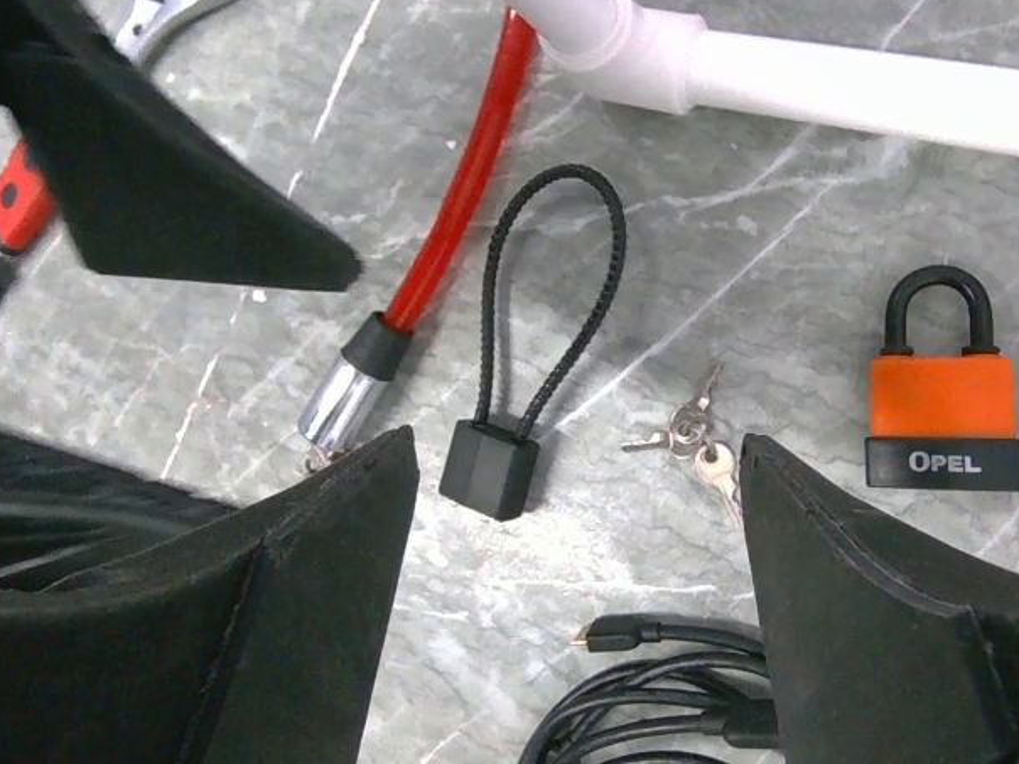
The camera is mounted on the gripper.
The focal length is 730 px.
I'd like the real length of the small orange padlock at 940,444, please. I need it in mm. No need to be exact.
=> 72 millimeters
